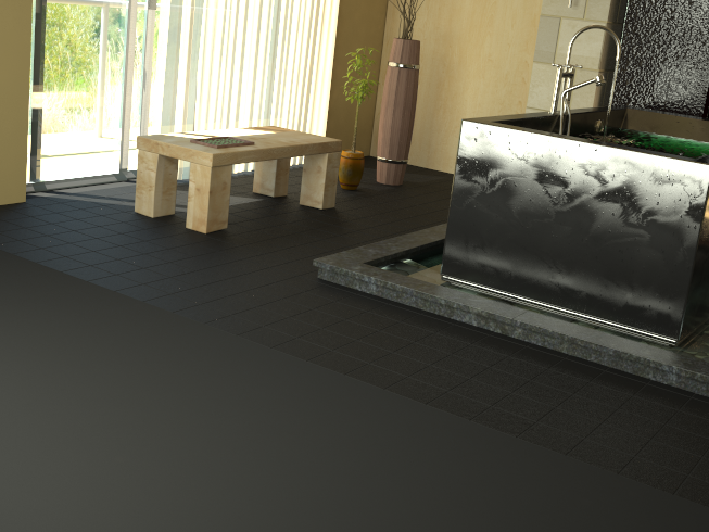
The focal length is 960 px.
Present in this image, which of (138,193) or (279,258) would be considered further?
(138,193)

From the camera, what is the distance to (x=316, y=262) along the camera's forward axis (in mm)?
4188

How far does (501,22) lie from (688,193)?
3.50 metres

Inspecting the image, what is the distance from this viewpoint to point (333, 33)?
6.76 m

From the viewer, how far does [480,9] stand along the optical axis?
6.90 meters

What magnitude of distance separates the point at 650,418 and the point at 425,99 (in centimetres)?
452

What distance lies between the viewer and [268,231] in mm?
4911

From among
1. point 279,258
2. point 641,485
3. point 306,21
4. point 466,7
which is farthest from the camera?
point 466,7

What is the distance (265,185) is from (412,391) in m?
2.84

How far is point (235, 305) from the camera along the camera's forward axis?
147 inches

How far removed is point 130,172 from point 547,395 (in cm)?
339

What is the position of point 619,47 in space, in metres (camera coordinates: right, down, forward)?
(1.33, -1.10, 4.79)

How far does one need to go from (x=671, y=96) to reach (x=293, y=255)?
2864 mm

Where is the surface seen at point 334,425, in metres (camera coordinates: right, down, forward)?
(-0.06, 0.46, 2.82)

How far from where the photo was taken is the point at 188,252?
438 centimetres

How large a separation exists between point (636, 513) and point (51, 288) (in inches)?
90.3

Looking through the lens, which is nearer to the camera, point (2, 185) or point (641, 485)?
point (641, 485)

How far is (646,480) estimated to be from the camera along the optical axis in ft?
8.86

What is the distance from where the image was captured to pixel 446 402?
3.07 m

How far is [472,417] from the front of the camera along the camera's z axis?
298cm

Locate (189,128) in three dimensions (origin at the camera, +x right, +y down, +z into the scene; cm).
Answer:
(-99, -83, 577)

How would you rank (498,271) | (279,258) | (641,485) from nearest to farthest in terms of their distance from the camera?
(641,485) < (498,271) < (279,258)

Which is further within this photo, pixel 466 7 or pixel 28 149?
pixel 466 7
